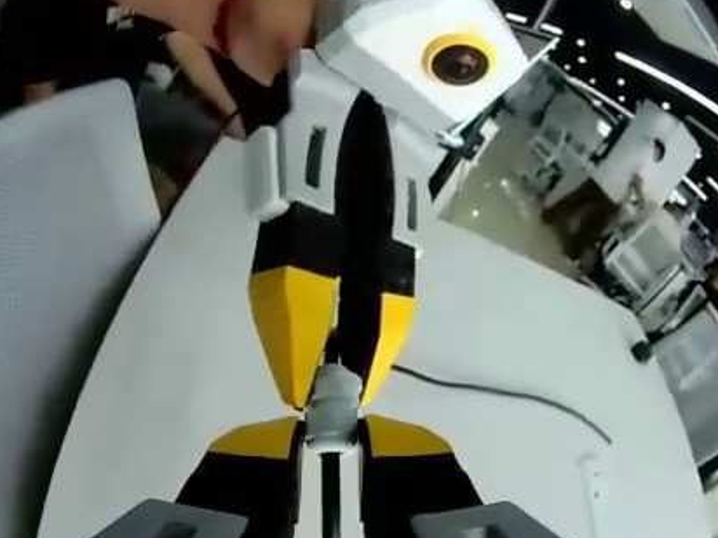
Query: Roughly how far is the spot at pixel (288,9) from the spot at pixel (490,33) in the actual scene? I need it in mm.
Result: The distance is about 102 millimeters.
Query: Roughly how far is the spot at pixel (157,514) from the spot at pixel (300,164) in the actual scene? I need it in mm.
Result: The distance is about 111 millimeters.
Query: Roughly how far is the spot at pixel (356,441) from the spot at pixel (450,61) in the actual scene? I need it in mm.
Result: The distance is about 137 millimeters.
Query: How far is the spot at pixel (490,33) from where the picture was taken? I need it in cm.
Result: About 11.0 centimeters.
